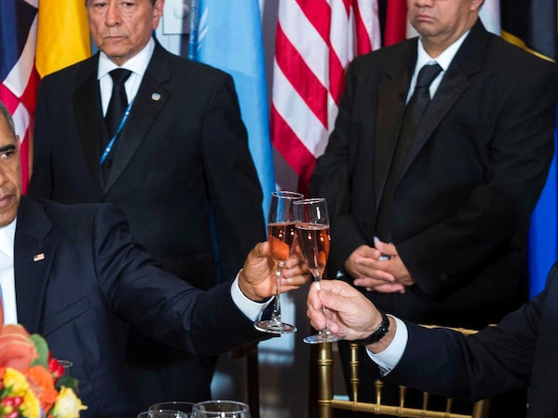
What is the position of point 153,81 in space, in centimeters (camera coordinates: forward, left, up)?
(399, 46, 47)

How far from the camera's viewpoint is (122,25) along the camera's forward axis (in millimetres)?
3984

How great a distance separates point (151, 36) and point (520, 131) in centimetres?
141

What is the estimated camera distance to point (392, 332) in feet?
8.57

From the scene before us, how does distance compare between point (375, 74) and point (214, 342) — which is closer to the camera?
point (214, 342)

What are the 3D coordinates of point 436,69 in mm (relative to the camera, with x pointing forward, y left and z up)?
(3812, -552, 490)

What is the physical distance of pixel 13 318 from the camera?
284cm

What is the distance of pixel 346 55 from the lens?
4.46 meters

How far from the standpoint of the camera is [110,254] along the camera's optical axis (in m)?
2.94

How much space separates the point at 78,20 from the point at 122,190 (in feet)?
3.19

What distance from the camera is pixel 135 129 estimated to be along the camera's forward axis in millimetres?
3927

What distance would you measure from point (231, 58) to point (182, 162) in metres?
0.69

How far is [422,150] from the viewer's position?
3.72 metres

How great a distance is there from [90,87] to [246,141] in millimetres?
613

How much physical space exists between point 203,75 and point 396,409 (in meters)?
1.71

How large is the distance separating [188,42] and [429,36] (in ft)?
4.23

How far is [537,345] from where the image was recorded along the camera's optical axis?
2625 mm

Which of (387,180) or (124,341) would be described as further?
(387,180)

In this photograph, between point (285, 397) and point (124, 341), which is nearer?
point (124, 341)

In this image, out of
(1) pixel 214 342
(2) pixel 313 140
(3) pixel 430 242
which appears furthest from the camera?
(2) pixel 313 140

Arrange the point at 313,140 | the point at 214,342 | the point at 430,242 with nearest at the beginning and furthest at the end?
1. the point at 214,342
2. the point at 430,242
3. the point at 313,140

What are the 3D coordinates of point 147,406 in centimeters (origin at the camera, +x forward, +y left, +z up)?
(372, 45, -67)

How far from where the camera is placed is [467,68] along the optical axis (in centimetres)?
375
